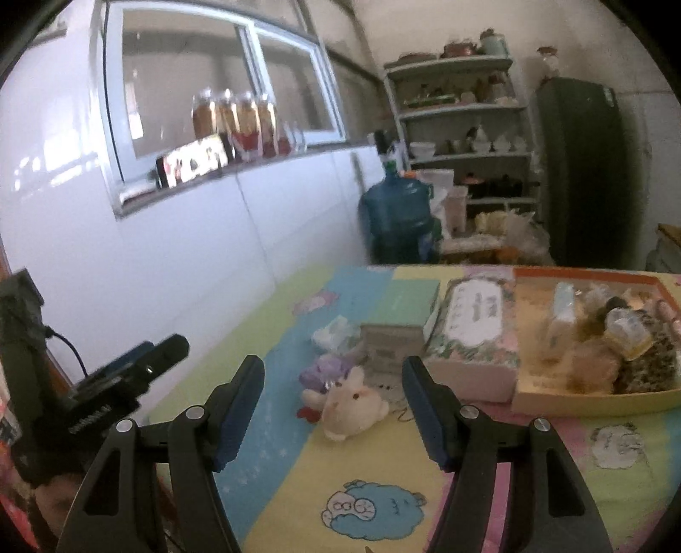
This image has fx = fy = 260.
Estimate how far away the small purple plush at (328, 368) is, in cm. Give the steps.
Actual size ≈ 5.0 cm
Edges: (305, 388), (343, 357)
Size in the image = sqrt((343 - 305)^2 + (388 - 357)^2) = 49 px
Depth = focal length * actual size / size in the image = 260 * 5.0 / 49 = 26.5 cm
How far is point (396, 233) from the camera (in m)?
0.977
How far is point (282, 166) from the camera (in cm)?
58.3
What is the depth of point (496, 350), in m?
0.177
